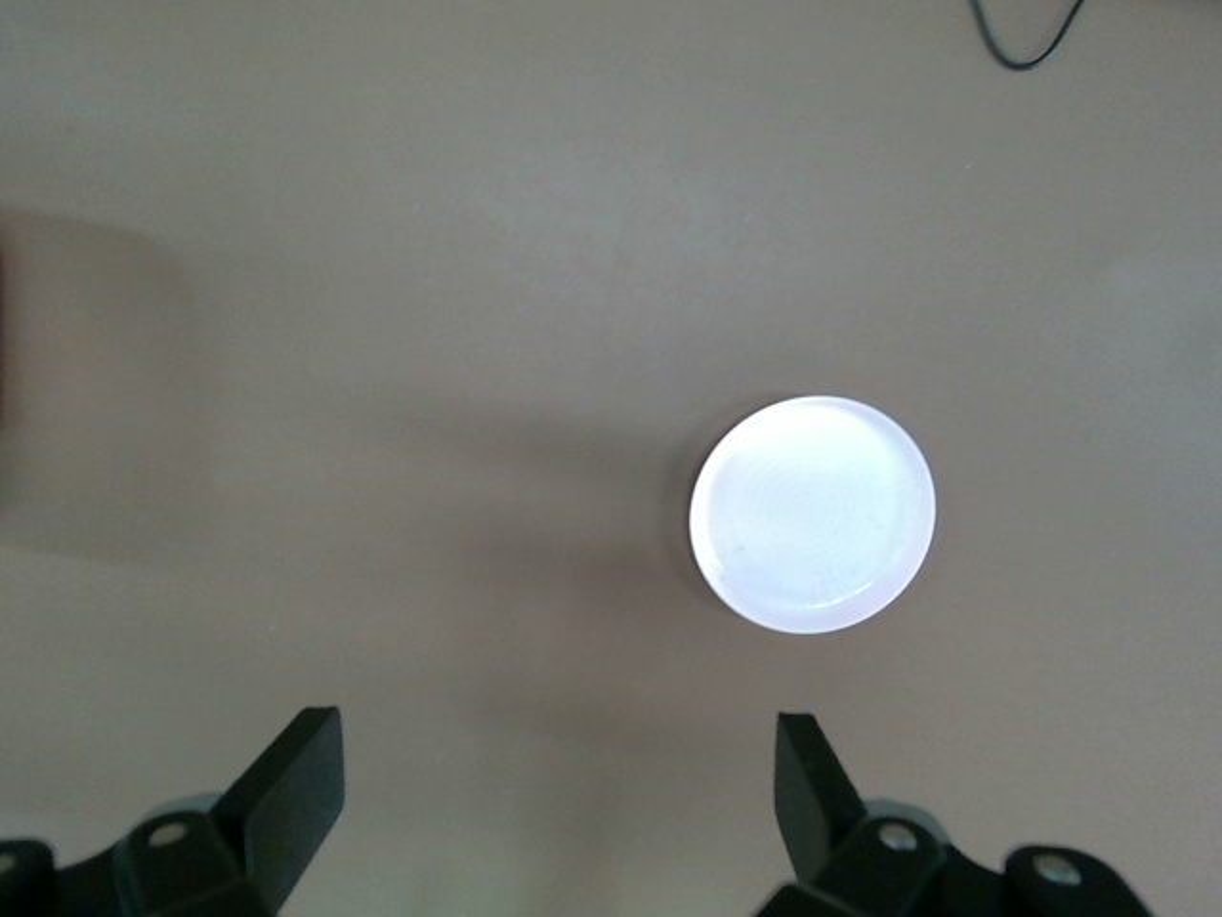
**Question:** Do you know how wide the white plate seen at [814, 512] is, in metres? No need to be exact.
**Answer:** 0.19 metres or so.

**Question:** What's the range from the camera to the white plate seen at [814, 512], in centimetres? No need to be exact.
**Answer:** 57 centimetres from the camera.

